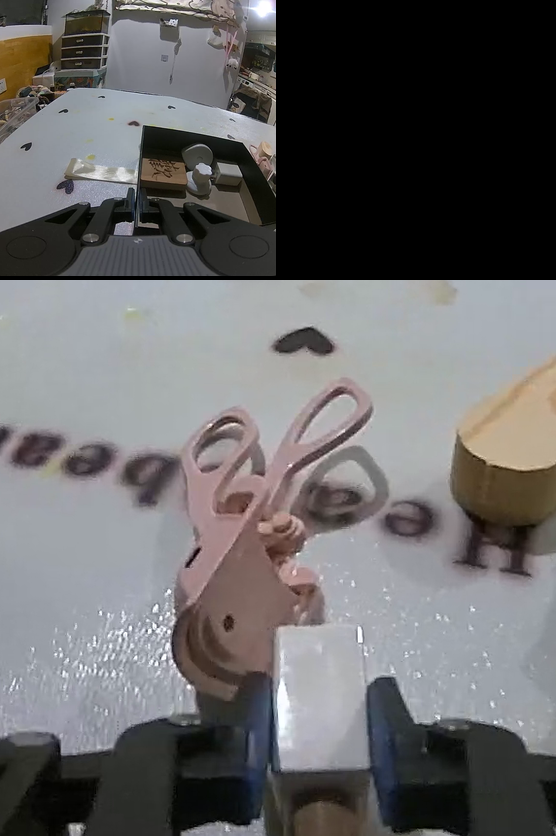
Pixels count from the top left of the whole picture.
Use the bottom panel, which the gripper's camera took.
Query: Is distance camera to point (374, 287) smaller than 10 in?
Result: No
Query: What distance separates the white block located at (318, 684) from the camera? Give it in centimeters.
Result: Approx. 14.1 cm
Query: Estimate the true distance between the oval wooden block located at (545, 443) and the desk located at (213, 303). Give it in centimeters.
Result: Approx. 19.4 cm
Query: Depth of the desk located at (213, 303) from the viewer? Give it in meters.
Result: Approx. 0.343 m
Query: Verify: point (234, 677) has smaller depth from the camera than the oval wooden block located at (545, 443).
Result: Yes
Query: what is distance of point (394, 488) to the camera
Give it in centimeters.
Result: Approx. 24.3 cm
